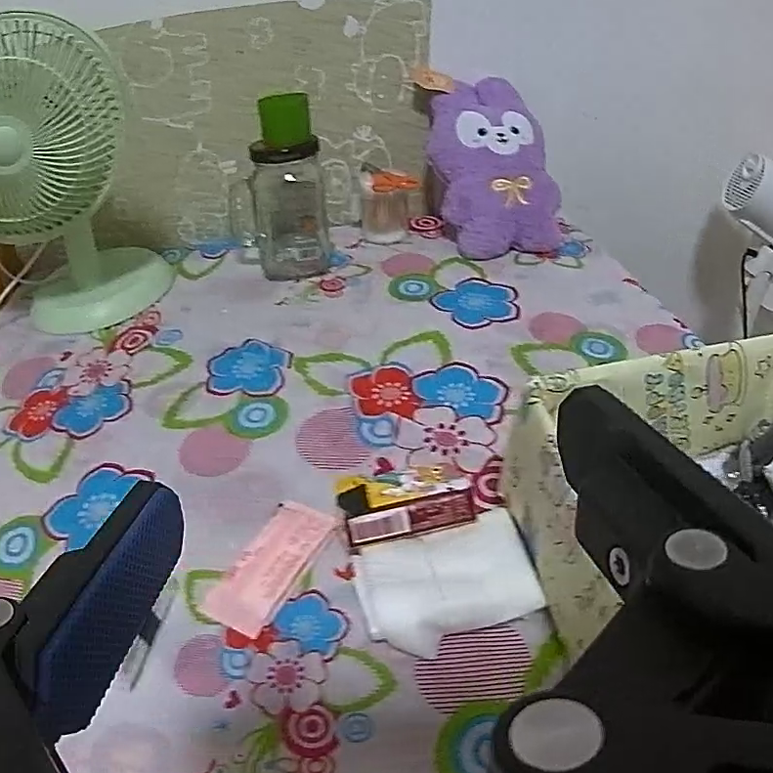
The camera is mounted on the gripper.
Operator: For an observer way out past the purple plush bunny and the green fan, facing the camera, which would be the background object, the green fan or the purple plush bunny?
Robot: the green fan
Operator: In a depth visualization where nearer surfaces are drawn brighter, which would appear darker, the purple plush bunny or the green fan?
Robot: the purple plush bunny
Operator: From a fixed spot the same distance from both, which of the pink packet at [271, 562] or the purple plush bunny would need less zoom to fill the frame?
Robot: the purple plush bunny
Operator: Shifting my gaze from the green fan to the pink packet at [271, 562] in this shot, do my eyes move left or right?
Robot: right
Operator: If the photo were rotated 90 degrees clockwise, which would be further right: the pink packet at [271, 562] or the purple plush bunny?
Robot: the purple plush bunny
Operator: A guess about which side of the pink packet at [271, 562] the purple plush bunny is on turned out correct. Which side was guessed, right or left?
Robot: right
